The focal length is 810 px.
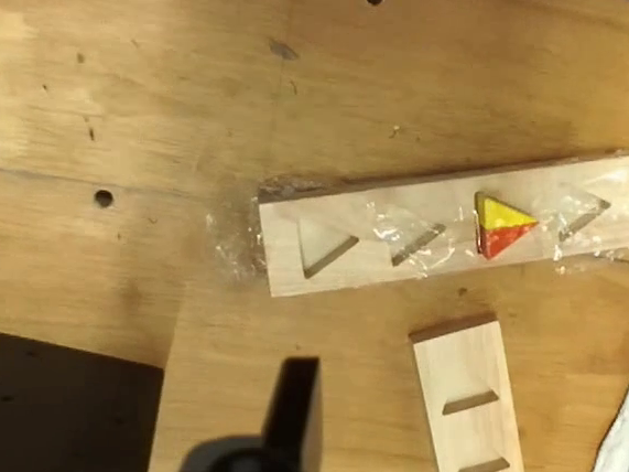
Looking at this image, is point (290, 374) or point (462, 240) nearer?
point (290, 374)

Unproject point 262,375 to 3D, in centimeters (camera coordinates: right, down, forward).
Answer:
(-2.9, 8.0, 46.6)

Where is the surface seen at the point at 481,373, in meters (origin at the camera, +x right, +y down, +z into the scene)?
(0.099, 0.081, 0.468)

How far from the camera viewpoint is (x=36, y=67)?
0.410 metres

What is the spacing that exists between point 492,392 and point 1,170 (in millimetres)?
294

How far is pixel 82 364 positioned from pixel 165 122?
0.438ft

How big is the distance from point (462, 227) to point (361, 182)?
6.0cm

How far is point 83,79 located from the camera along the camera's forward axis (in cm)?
41.3

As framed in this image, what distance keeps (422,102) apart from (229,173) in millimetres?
109

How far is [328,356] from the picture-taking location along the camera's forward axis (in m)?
0.467

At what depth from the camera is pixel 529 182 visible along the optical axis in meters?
0.433

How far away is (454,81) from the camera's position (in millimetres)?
431

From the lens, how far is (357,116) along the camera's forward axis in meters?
0.431

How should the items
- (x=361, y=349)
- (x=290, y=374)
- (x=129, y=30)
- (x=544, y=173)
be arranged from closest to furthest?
(x=290, y=374)
(x=129, y=30)
(x=544, y=173)
(x=361, y=349)

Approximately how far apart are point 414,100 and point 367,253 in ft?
0.279

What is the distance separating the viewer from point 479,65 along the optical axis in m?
0.431

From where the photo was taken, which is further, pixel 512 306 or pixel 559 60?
pixel 512 306

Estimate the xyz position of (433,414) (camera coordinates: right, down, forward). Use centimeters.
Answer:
(7.1, 10.6, 47.1)

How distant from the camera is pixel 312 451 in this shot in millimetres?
136

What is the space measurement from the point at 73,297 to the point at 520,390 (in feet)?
0.873

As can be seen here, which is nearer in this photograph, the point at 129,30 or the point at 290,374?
the point at 290,374

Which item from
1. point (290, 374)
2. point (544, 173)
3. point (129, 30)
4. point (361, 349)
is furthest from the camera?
point (361, 349)

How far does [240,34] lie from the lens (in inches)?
16.32
